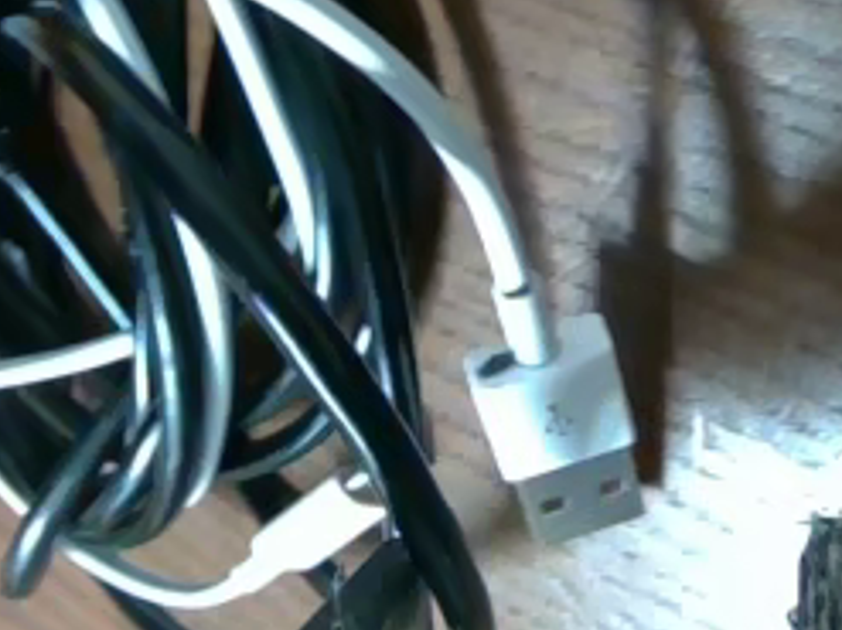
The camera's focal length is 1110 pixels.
Looking at the picture, what's the actual width of the plug @ [550, 403]? Answer in a sentence. My estimate is 1.4 cm.
Report the depth value at the plug @ [550, 403]. Tell me briefly. Maybe 10.8 cm.
